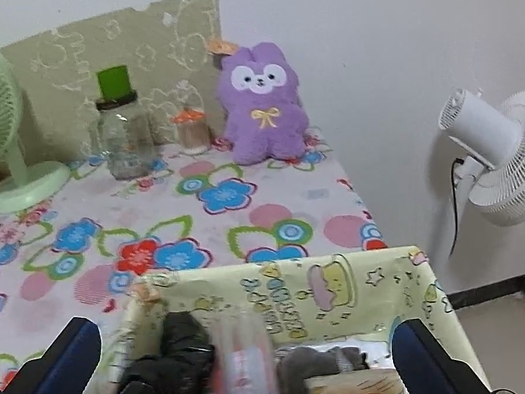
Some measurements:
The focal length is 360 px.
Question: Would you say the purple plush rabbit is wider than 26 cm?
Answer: no

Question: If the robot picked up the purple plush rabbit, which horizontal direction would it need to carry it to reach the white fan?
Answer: right

